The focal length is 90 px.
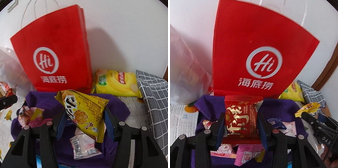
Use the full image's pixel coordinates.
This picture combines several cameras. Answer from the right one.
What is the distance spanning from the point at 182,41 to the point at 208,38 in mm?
96

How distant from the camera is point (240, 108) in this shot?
100 millimetres

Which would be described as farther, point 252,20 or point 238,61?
point 238,61

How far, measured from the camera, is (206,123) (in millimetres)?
155

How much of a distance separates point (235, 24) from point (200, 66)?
159mm

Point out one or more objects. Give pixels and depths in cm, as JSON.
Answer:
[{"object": "yellow packet", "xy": [308, 107], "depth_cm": 16.8}, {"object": "red snack packet", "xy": [240, 118], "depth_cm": 9.2}, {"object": "red paper bag", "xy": [257, 50], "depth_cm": 16.7}]

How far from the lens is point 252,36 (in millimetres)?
143

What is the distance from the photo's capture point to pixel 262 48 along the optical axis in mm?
164

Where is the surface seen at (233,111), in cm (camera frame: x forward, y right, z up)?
(9.7, -2.4, -3.3)

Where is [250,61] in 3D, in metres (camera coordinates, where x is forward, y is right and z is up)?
(0.182, -0.007, 0.048)

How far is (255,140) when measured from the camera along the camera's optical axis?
8.3 cm

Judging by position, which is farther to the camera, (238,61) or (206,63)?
(206,63)

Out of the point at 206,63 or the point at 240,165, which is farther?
the point at 206,63

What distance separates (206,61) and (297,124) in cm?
39.7

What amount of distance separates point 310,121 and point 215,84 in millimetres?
246

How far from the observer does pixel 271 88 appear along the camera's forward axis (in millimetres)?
257

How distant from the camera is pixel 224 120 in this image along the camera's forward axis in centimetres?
9.0

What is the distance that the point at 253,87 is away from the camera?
0.243m
